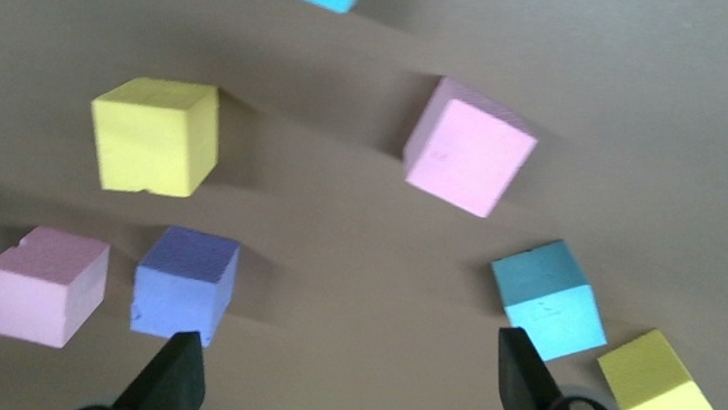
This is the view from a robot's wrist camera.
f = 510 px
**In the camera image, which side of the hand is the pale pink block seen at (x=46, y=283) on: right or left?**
Left.

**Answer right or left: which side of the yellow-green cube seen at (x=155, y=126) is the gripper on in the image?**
Right.

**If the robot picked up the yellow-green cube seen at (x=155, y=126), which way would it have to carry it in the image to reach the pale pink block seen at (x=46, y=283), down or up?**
Down.

